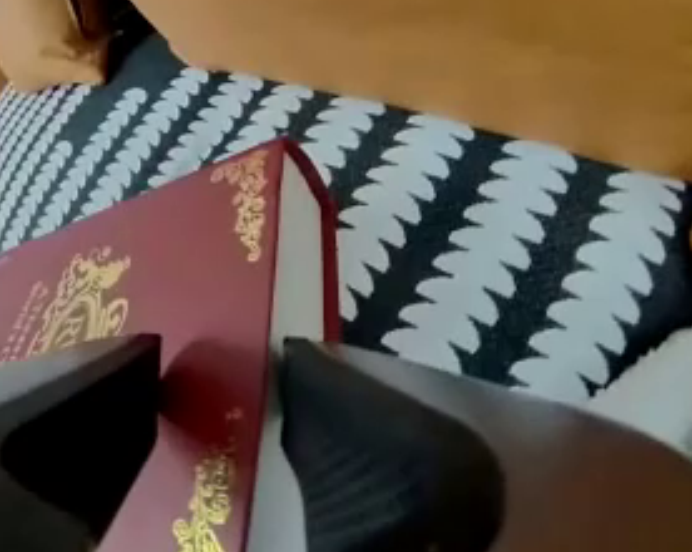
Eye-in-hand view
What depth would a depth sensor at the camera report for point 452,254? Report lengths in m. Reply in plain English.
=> From the lens, point 452,254 is about 0.232 metres away.
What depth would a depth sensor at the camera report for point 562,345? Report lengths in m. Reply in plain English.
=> From the lens, point 562,345 is about 0.208 metres away.
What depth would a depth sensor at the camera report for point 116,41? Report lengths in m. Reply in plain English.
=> From the lens, point 116,41 is about 0.370 metres away.
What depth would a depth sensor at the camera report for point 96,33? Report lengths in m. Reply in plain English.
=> From the lens, point 96,33 is about 0.337 metres away.
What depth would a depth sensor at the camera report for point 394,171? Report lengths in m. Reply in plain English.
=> From the lens, point 394,171 is about 0.253 metres away.
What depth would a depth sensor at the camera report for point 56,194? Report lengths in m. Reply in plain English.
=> From the lens, point 56,194 is about 0.353 metres away.
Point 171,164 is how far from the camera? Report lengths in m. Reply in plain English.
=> Point 171,164 lies at roughly 0.312 metres from the camera.
